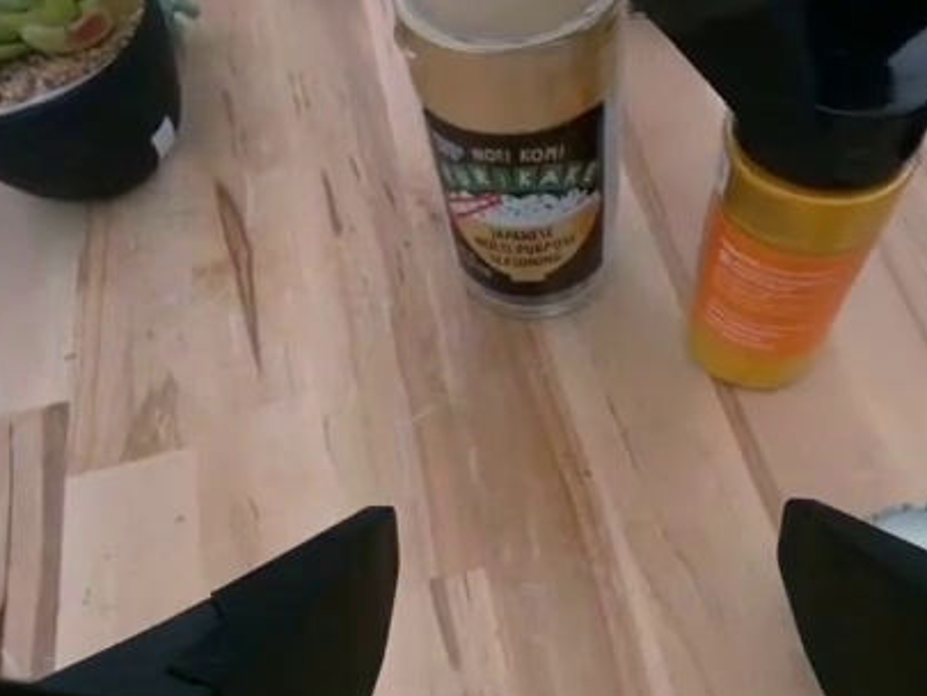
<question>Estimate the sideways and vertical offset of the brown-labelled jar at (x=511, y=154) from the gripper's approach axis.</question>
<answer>The gripper should go 15 mm to the left and 53 mm up.</answer>
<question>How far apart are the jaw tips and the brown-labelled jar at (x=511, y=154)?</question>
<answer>The brown-labelled jar at (x=511, y=154) is 126 mm away.</answer>
